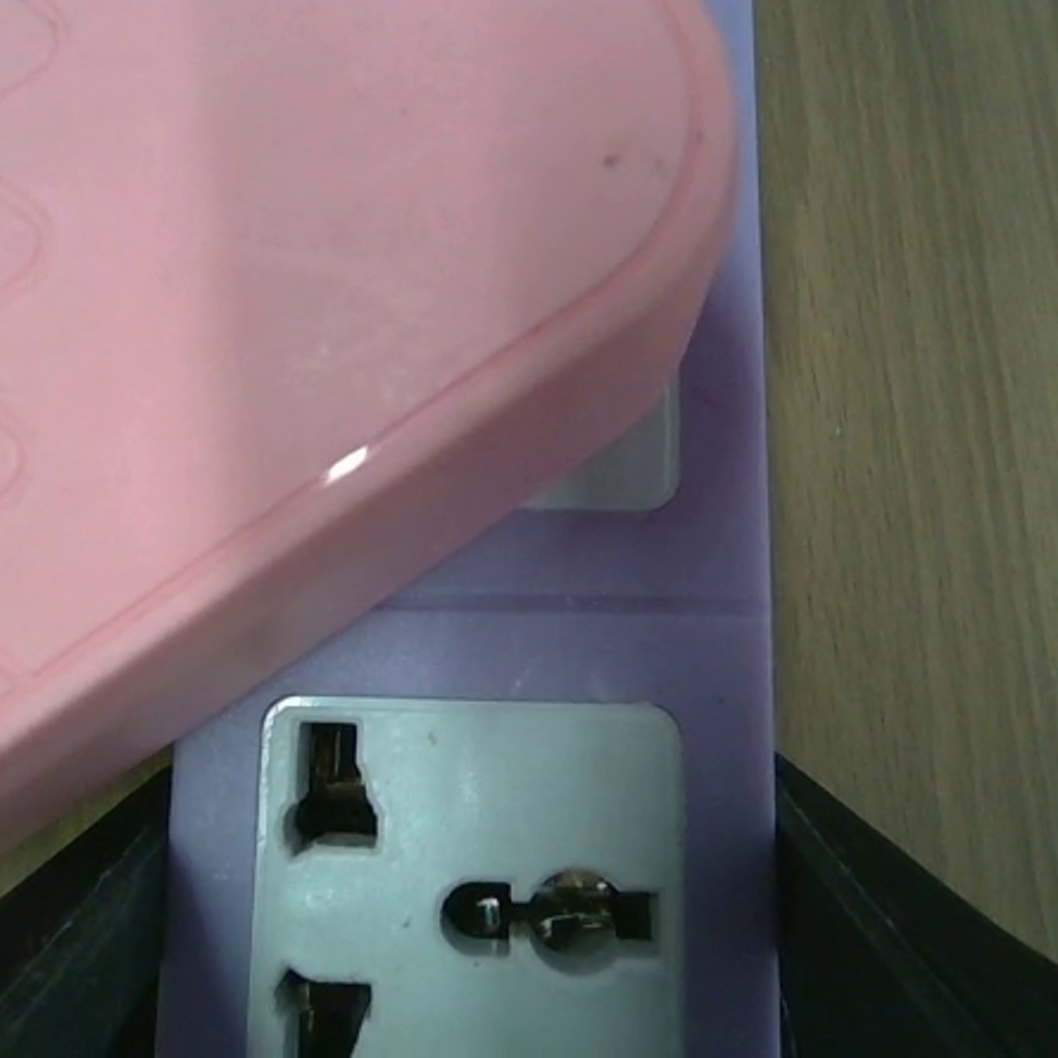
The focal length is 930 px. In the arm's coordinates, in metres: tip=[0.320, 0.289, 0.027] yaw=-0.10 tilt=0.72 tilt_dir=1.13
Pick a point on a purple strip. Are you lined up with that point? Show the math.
Purple strip: pixel (483, 633)
Where the gripper would land if it went straight down: (467, 810)
Offset right in the picture ≈ -0.006 m
Offset up in the picture ≈ 0.017 m
Picture right, in the arm's axes = (cos(yaw), sin(yaw)) = (cos(-0.10), sin(-0.10)) = (0.995, -0.100)
Picture up, in the arm's axes = (-sin(yaw), cos(yaw)) = (0.100, 0.995)
Move = offset right × picture right + offset up × picture up = -0.006 × (0.995, -0.100) + 0.017 × (0.100, 0.995) = (-0.004, 0.018) m
Goal = tip + move = (0.320, 0.289) + (-0.004, 0.018) = (0.316, 0.307) m
Distance to move = √((-0.004)² + 0.018²) = 0.018 m
Lined up (within 0.02 m)? 0.018 < 0.02, so yes
